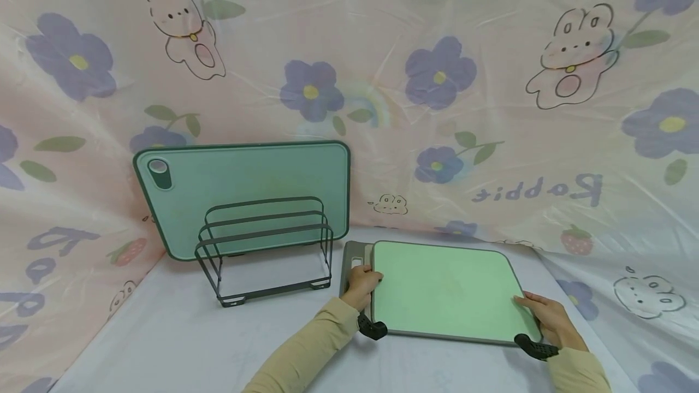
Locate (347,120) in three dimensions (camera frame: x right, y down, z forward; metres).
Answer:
(0.000, -0.163, 0.499)

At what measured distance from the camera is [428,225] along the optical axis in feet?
2.341

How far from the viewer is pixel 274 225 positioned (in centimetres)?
65.5

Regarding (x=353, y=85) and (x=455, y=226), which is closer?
(x=353, y=85)

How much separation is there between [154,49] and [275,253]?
0.513 metres

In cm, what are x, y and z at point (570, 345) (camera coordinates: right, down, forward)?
(37.2, 27.8, 42.7)

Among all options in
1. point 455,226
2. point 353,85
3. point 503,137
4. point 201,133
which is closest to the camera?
point 353,85

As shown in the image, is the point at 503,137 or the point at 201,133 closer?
the point at 503,137

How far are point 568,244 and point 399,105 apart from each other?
21.73 inches

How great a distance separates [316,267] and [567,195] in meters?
0.603

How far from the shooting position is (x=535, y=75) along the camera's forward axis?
0.418m

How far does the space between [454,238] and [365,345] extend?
42.7cm

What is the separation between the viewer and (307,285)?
1.893 ft

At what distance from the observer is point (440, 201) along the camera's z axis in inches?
24.89

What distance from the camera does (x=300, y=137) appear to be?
528mm

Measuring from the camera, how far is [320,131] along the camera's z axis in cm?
52.3

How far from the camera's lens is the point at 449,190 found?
60.4 centimetres

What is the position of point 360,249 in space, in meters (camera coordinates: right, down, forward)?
(0.033, 0.160, 0.688)

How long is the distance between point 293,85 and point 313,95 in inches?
1.52

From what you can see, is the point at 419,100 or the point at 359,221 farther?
the point at 359,221

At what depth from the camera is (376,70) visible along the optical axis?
42.8 centimetres

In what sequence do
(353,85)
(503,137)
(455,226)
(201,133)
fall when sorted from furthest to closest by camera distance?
(455,226) → (201,133) → (503,137) → (353,85)

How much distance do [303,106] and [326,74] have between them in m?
0.078
